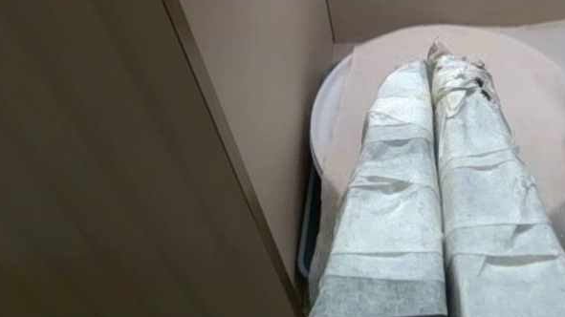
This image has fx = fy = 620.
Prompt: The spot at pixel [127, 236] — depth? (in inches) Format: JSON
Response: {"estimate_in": 16.7}

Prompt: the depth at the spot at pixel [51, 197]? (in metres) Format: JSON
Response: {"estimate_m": 0.393}

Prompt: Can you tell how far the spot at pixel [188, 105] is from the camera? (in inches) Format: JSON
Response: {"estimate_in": 12.6}

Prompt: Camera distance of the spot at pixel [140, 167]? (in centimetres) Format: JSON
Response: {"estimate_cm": 36.0}

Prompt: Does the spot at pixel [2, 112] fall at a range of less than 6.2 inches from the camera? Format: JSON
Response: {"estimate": false}

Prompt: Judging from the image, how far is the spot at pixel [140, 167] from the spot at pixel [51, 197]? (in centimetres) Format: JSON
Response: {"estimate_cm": 6.8}

